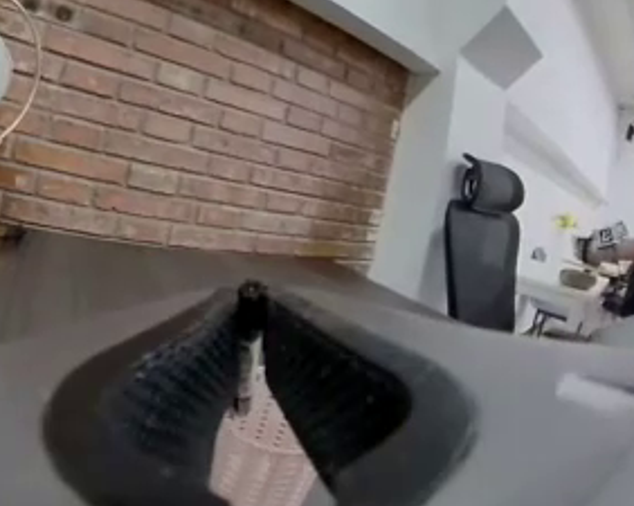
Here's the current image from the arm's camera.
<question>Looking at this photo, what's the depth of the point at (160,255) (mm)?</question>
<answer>Looks like 665 millimetres.</answer>
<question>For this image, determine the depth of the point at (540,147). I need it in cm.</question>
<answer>It's about 193.9 centimetres away.</answer>
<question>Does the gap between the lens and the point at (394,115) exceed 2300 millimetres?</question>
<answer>nope</answer>
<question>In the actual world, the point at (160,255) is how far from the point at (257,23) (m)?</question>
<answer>They're about 0.592 metres apart.</answer>
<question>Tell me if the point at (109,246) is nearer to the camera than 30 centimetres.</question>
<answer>nope</answer>
